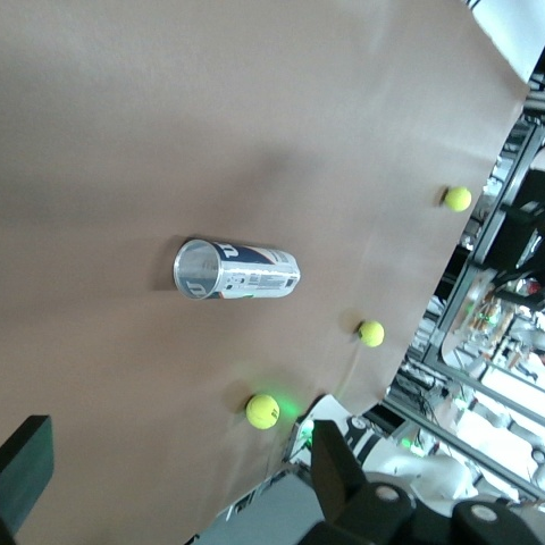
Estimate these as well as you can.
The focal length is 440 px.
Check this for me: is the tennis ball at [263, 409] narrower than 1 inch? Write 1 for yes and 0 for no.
0

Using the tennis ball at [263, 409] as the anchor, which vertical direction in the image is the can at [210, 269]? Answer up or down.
Up

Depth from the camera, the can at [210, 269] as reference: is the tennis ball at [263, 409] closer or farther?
Farther

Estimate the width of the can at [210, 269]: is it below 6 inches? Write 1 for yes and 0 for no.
1

